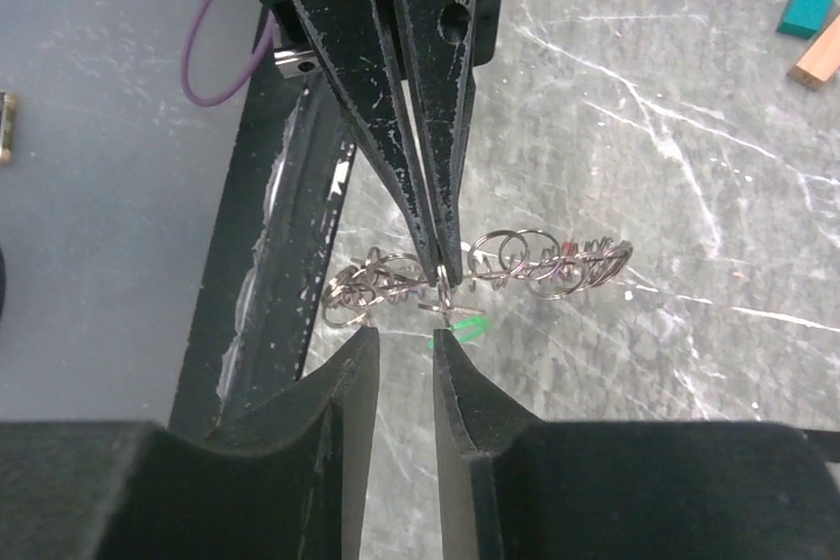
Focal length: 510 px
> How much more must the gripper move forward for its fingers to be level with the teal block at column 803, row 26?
30.8 cm.
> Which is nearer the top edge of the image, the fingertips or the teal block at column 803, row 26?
The teal block at column 803, row 26.
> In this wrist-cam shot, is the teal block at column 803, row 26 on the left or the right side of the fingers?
Right.
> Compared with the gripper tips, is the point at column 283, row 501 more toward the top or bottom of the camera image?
Bottom.
